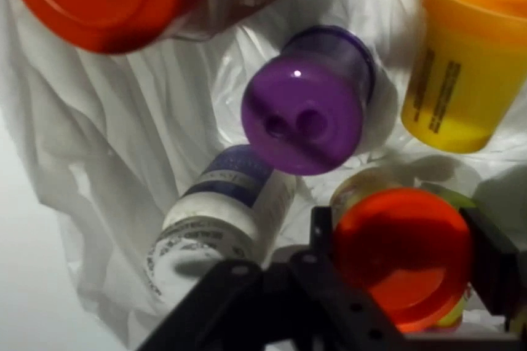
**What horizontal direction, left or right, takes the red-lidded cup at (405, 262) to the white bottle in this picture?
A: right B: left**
B

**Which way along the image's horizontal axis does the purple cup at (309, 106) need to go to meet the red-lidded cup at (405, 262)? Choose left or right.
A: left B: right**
B

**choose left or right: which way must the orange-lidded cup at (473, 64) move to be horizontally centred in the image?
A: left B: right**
A

